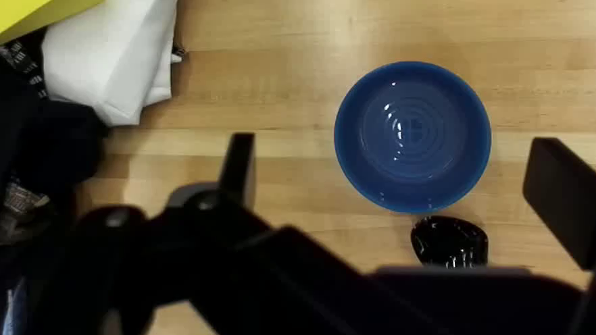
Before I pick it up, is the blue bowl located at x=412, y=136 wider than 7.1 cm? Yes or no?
yes
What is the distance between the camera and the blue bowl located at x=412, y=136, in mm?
Somewhere near 430 mm.
